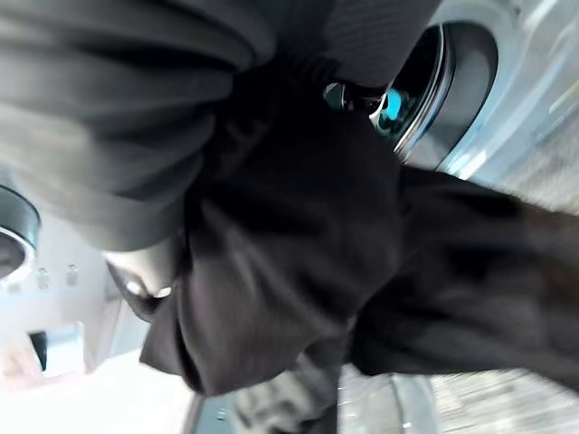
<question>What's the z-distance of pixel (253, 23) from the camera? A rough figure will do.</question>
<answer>5 cm</answer>
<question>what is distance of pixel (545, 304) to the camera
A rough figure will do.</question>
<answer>11 cm</answer>
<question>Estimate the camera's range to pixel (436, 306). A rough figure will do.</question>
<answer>12 cm</answer>
